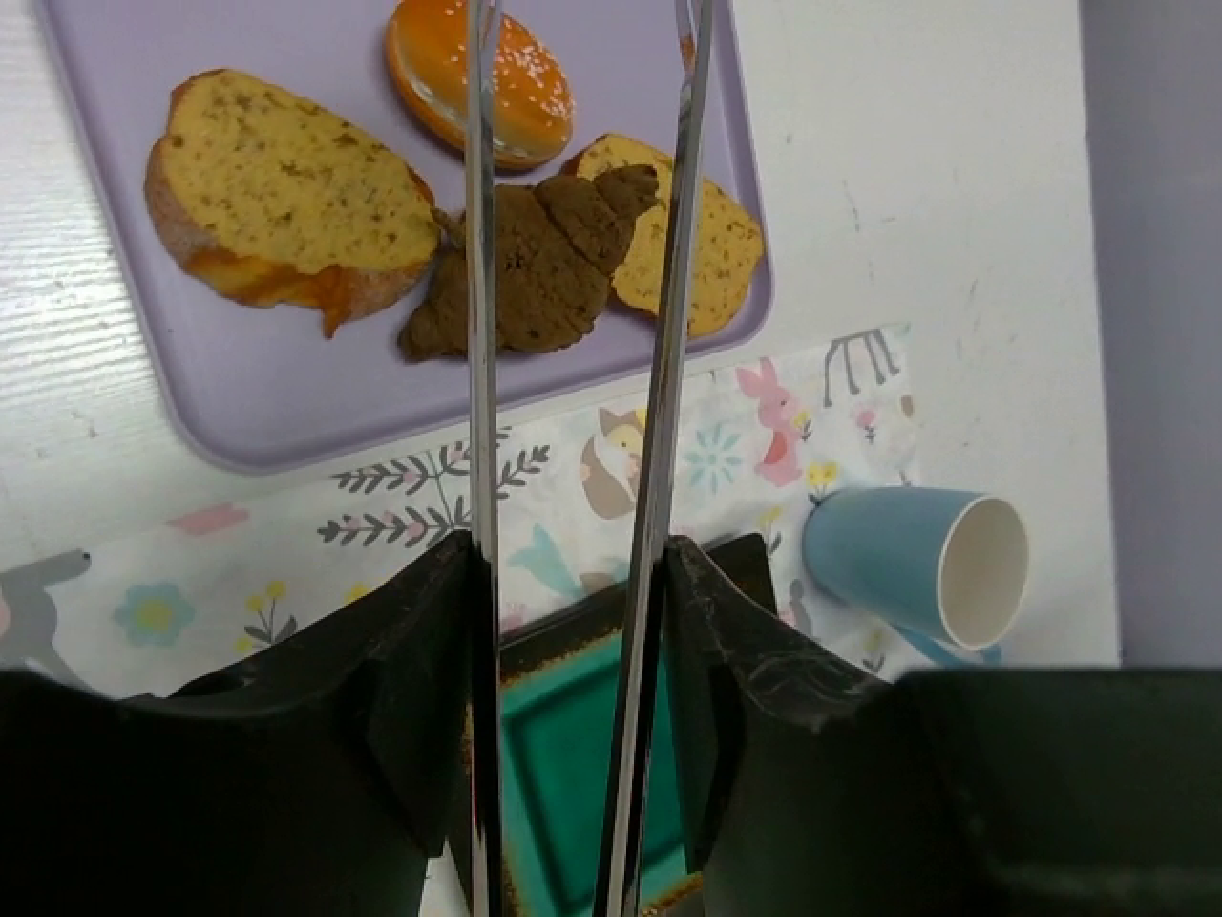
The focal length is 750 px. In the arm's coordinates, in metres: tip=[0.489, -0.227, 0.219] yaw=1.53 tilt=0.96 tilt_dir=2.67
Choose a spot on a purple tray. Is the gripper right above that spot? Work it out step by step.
Purple tray: pixel (264, 396)
Going straight down, the gripper lands at: (345, 485)
Error right in the picture ≈ -0.032 m
Error up in the picture ≈ 0.038 m
Picture right, in the arm's axes = (cos(yaw), sin(yaw)) = (cos(1.53), sin(1.53)) = (0.041, 0.999)
Picture up, in the arm's axes = (-sin(yaw), cos(yaw)) = (-0.999, 0.041)
Move = error right × picture right + error up × picture up = -0.032 × (0.041, 0.999) + 0.038 × (-0.999, 0.041) = (-0.039, -0.030) m
Goal = tip + move = (0.489, -0.227) + (-0.039, -0.030) = (0.450, -0.257) m
Length of the move = √((-0.039)² + (-0.030)²) = 0.049 m
Lined up (within 0.02 m)? 0.049 ≥ 0.02, so no
